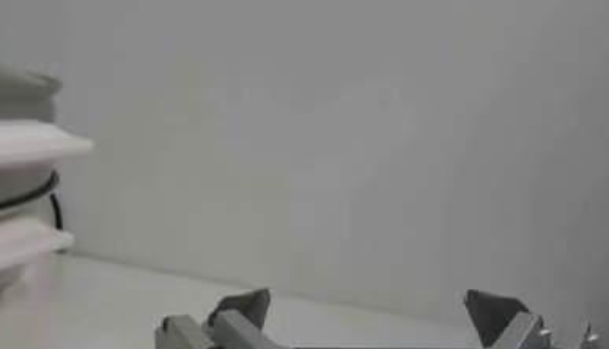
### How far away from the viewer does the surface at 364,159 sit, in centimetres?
58.4 centimetres

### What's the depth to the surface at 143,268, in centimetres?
65.0 centimetres

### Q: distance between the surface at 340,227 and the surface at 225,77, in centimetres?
21.6 centimetres

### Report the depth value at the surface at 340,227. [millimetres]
602 millimetres

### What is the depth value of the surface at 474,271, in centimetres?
58.7 centimetres

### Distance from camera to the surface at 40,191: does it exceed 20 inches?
no

